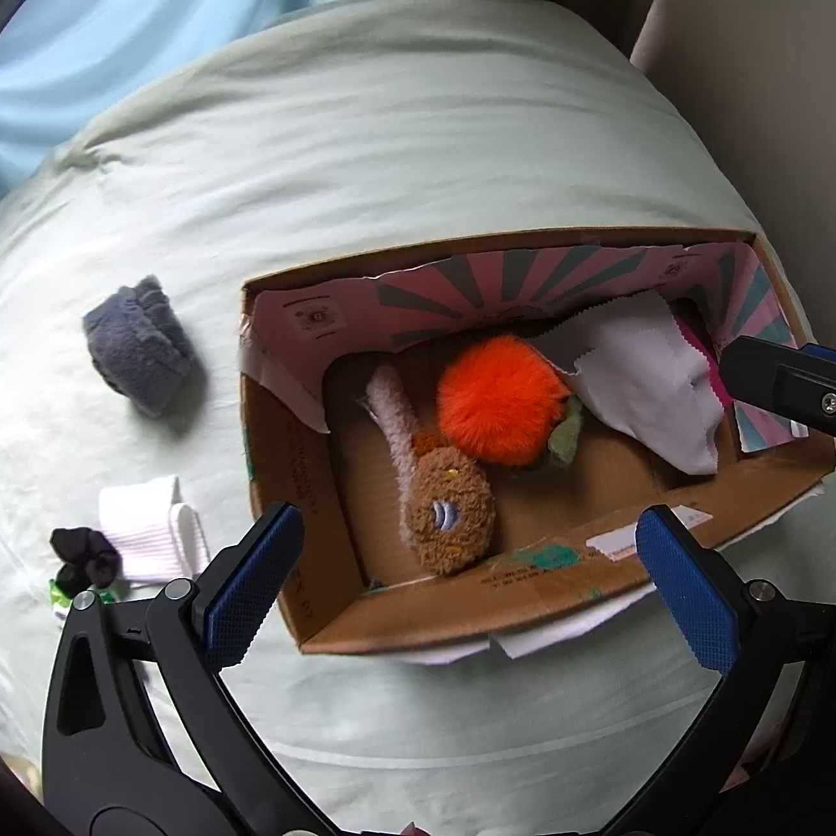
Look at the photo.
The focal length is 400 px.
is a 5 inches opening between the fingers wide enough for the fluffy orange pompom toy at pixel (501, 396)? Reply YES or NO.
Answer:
YES
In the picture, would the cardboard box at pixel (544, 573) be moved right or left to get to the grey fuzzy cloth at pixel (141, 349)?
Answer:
left
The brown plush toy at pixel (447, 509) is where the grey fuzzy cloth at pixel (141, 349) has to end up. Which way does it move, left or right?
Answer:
right
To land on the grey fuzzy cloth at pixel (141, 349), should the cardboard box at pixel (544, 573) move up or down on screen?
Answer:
up
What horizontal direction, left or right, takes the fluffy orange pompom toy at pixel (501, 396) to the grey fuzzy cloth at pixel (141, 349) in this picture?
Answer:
left
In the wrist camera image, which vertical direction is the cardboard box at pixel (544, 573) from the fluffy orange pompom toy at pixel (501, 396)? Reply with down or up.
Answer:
down
